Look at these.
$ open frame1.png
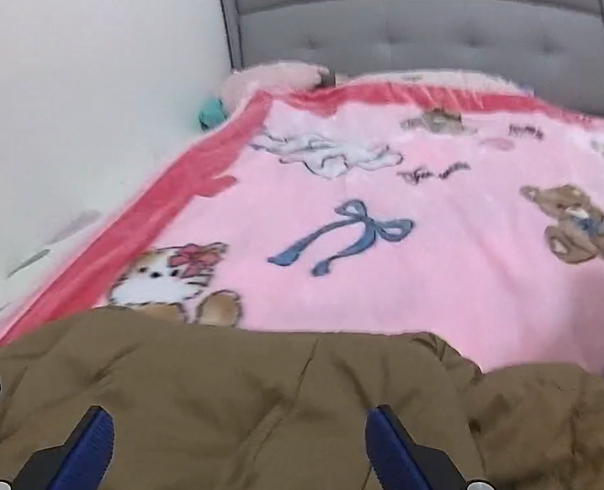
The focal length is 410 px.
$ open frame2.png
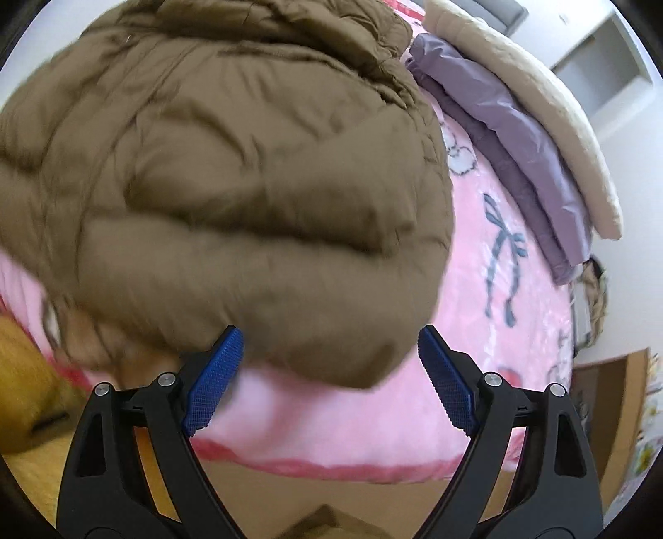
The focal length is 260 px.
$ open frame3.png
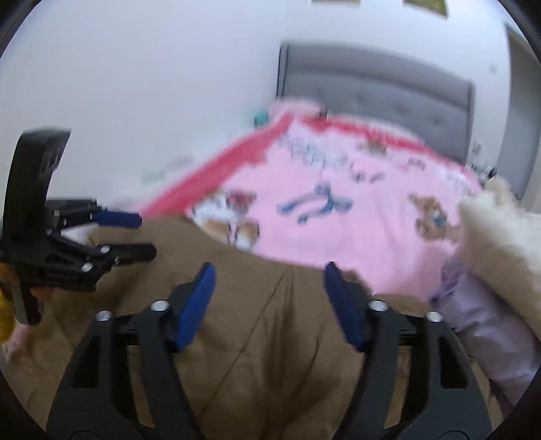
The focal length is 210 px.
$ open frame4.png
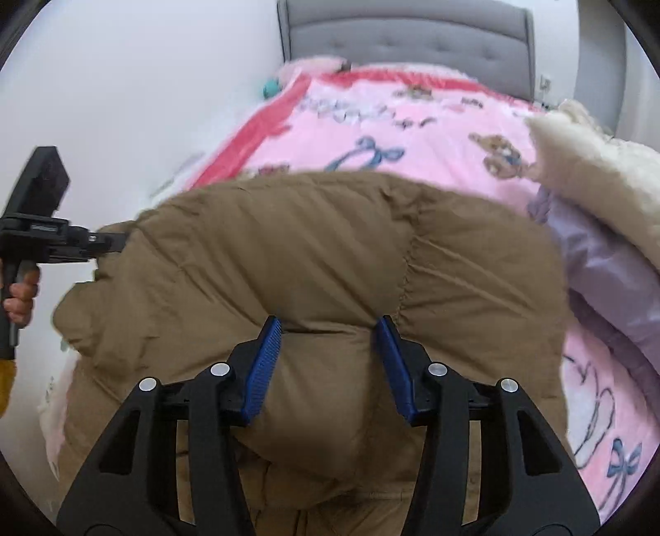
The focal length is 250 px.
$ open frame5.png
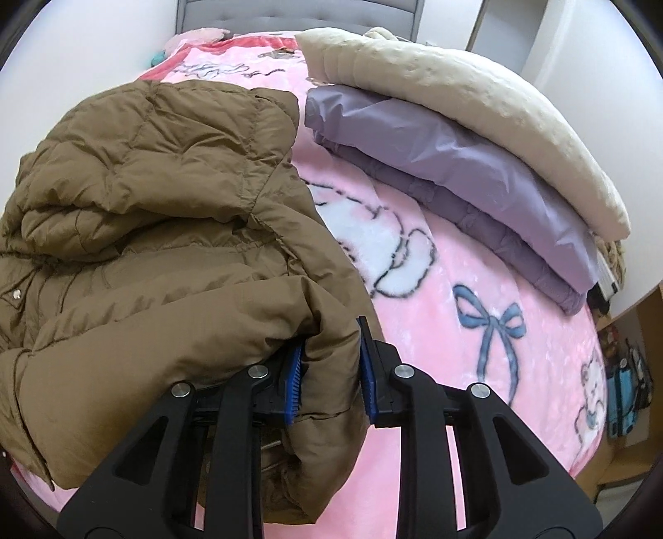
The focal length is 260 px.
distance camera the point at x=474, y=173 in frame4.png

The depth is 16.2 inches.

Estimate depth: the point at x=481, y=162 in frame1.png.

Looks like 27.0 inches.

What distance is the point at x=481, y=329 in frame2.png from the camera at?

9.3 inches, roughly.

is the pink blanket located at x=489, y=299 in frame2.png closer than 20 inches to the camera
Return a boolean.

true

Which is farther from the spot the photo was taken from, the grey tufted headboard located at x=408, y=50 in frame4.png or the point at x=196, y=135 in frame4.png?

The more distant is the grey tufted headboard located at x=408, y=50 in frame4.png.

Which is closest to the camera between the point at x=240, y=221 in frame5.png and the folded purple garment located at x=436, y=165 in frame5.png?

The point at x=240, y=221 in frame5.png is closest.

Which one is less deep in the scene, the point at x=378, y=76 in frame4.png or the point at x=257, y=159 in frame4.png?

the point at x=257, y=159 in frame4.png

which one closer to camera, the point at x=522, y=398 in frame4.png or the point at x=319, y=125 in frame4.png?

The point at x=522, y=398 in frame4.png is closest.

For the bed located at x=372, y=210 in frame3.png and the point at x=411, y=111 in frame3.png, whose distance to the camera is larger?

The point at x=411, y=111 in frame3.png.

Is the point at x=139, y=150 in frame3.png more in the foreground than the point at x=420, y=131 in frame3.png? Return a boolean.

true

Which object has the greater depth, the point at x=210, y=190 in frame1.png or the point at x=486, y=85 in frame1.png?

My answer is the point at x=486, y=85 in frame1.png.

